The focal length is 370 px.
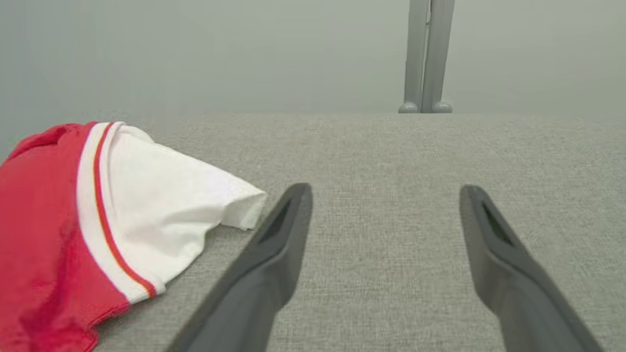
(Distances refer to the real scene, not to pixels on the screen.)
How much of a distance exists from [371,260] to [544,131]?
238 mm

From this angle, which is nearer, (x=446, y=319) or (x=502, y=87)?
(x=446, y=319)

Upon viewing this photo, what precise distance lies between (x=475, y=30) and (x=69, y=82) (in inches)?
28.39

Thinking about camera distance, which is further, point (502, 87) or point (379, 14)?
point (502, 87)

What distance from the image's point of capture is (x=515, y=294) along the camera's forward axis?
68 mm

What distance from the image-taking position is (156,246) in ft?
0.750

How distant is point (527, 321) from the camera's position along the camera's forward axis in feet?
0.208

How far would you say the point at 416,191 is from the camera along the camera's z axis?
10.14 inches

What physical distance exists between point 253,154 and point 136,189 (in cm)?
9.8

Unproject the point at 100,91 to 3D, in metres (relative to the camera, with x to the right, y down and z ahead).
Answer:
(-0.374, -0.152, 0.723)

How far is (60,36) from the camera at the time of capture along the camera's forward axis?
26.39 inches

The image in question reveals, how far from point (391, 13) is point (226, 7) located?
271 mm

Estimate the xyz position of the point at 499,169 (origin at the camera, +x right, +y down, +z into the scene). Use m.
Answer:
(0.145, -0.005, 0.272)

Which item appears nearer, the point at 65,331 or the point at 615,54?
the point at 65,331

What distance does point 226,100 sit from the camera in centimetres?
72.1

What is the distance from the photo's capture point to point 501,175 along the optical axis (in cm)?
26.7

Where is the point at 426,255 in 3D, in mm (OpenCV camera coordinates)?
(66, 46, 209)

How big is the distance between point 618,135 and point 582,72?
42.6 cm

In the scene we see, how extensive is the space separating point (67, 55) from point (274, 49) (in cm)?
35.0

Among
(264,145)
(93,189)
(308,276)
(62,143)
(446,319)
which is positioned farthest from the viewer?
(264,145)

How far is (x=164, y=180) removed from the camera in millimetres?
247

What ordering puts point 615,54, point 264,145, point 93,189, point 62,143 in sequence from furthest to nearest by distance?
point 615,54
point 264,145
point 62,143
point 93,189

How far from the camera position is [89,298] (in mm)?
199
